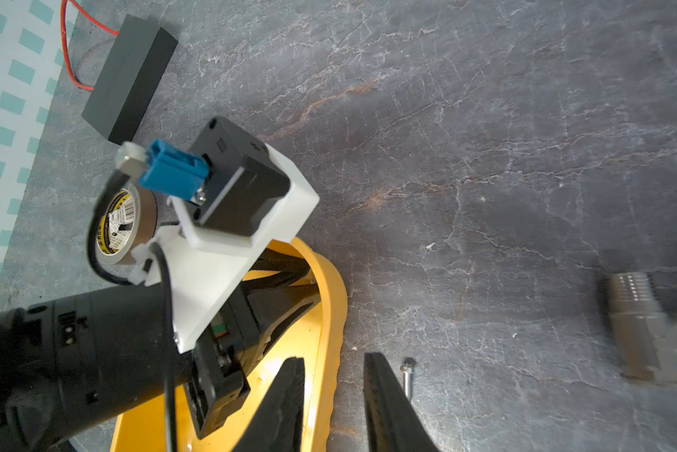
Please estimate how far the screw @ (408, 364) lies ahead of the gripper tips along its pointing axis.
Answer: Approximately 6.7 cm.
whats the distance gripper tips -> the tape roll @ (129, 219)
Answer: Approximately 35.8 cm.
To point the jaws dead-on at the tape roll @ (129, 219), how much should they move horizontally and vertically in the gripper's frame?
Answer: 26.2 cm left, 5.2 cm down.
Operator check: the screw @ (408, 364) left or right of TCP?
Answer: Right.
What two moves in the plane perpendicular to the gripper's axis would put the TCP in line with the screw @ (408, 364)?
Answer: 5.3 cm right, 7.9 cm down.
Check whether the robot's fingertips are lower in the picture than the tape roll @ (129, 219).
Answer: Yes.
